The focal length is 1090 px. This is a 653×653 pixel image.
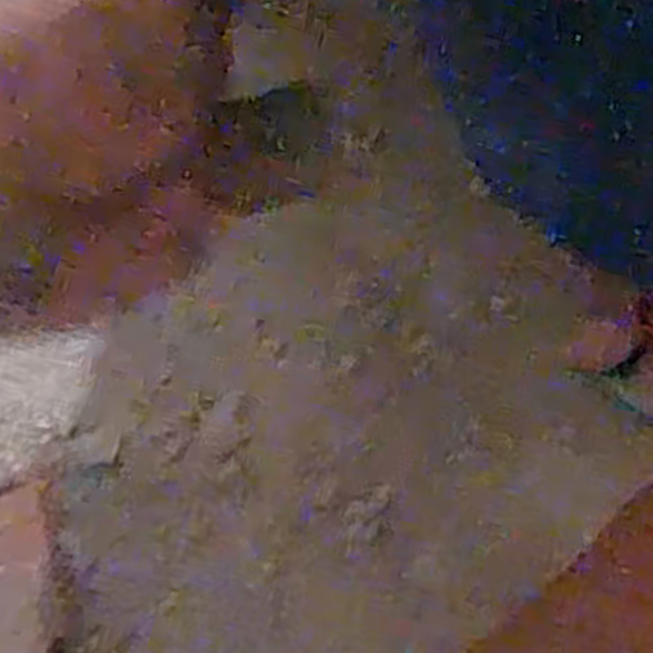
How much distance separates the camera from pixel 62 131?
574 mm

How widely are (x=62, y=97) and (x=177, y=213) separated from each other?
9.8 cm

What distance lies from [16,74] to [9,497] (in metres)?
0.23

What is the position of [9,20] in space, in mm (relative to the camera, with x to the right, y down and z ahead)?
(-175, -171, 613)

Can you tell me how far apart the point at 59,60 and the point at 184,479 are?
240mm

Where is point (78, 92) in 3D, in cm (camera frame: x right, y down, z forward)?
(-12.9, -12.4, 57.9)

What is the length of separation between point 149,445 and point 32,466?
0.160 ft

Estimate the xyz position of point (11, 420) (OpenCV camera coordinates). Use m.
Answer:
(-0.138, 0.039, 0.519)

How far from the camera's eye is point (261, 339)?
52.3 centimetres

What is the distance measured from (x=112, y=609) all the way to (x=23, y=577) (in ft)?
0.12

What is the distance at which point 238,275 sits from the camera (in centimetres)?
53.2

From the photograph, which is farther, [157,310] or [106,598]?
[157,310]

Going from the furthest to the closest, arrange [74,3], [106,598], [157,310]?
[74,3]
[157,310]
[106,598]

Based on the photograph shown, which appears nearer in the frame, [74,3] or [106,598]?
[106,598]

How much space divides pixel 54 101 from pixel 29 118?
0.01m

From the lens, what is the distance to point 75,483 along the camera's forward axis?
1.643 feet

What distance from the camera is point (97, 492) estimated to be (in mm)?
499

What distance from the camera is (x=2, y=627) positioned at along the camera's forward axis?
0.47 m

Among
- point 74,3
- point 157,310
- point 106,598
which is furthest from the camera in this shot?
point 74,3

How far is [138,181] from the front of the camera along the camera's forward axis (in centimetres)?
55.4

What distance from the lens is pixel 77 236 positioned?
0.55m

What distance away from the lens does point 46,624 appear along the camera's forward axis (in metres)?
0.47
